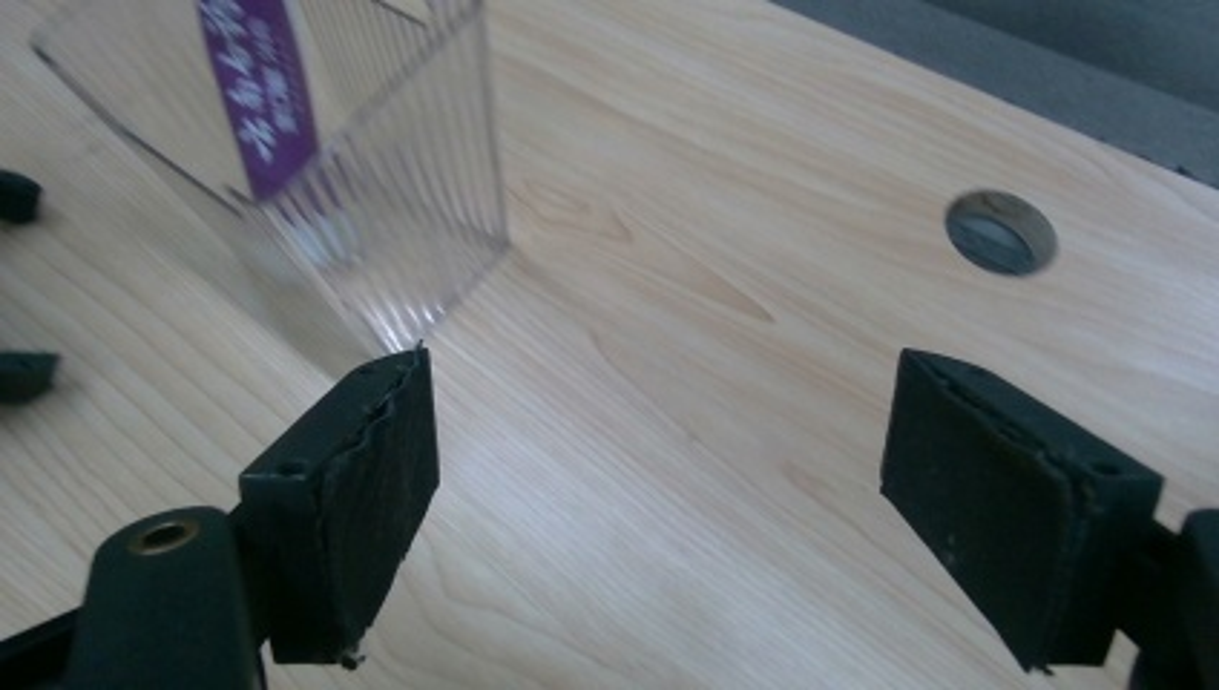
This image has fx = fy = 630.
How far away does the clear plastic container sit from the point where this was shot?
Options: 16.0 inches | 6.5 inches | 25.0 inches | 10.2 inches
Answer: 6.5 inches
